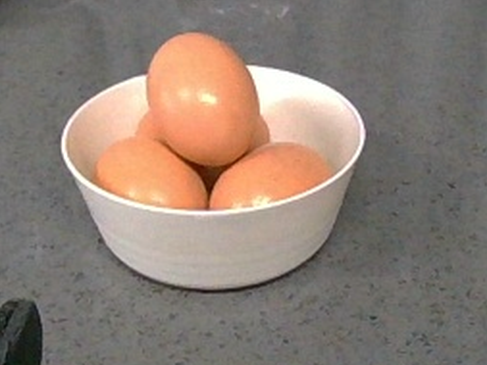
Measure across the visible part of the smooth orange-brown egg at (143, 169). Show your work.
Actual span ≈ 4.2 cm
Edges: (99, 159), (202, 184)
Span in pixels = √((202 - 99)² + (184 - 159)²) = 106 px
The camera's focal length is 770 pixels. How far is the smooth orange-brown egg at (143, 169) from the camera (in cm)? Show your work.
Distance = focal length · actual span / span in pixels = 770 · 4.2 / 106 = 30.5 cm
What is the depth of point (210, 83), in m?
0.29
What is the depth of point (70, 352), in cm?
26.6
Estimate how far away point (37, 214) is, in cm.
33.8
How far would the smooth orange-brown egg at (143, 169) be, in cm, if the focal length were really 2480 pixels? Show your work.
Distance = focal length · actual span / span in pixels = 2480 · 4.2 / 106 = 98.3 cm
